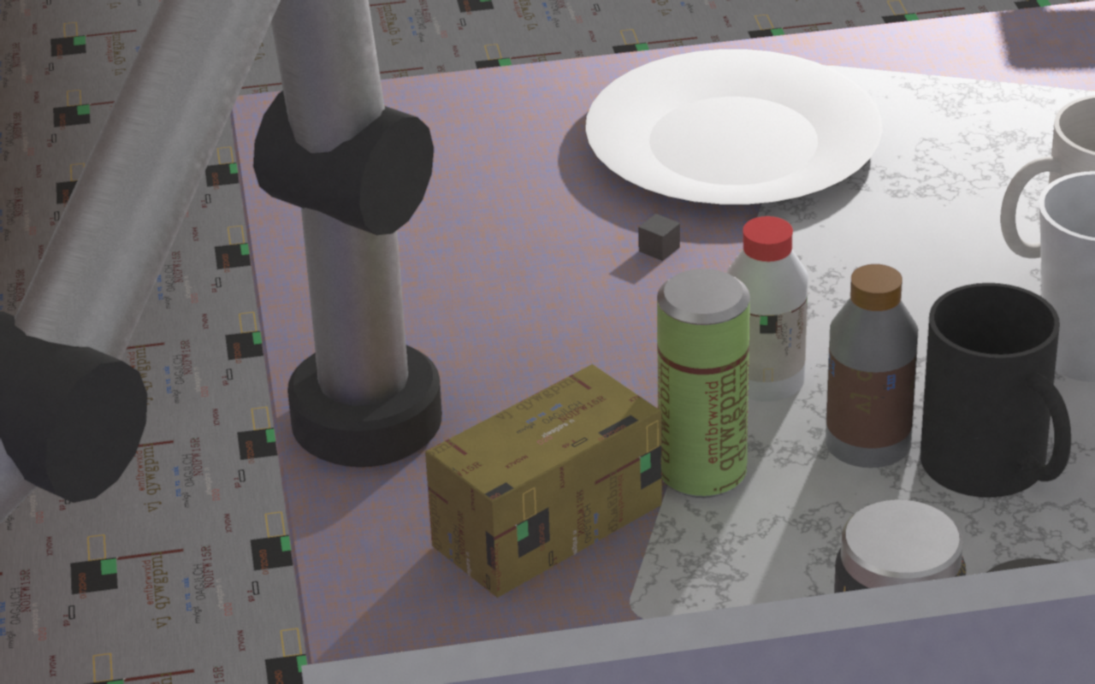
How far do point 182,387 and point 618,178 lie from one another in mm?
1478

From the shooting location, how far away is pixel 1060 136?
1706 millimetres

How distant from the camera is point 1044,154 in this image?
6.221ft

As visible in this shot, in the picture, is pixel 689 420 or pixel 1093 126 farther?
pixel 1093 126

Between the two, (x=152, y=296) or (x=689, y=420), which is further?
(x=152, y=296)

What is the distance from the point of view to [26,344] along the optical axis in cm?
127.2

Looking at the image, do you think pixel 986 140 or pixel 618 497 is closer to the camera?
pixel 618 497

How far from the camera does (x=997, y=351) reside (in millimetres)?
1617

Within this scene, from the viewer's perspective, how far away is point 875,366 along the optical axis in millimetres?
1574

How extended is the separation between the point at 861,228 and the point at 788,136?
4.79 inches

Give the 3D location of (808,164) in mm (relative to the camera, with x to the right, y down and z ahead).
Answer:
(182, -124, 1885)

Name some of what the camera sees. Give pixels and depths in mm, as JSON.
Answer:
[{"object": "bottle", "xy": [872, 372], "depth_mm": 1576}, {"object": "mug", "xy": [991, 393], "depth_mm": 1548}]

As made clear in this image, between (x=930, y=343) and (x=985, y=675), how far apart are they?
0.55 metres

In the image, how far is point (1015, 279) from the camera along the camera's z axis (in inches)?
69.82

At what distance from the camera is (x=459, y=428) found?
1.66 meters

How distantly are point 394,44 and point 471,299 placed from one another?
2204 mm

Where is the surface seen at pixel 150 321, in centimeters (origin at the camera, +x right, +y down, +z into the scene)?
(-49.9, -2.6, 338.7)

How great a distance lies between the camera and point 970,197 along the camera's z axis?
185.5 cm
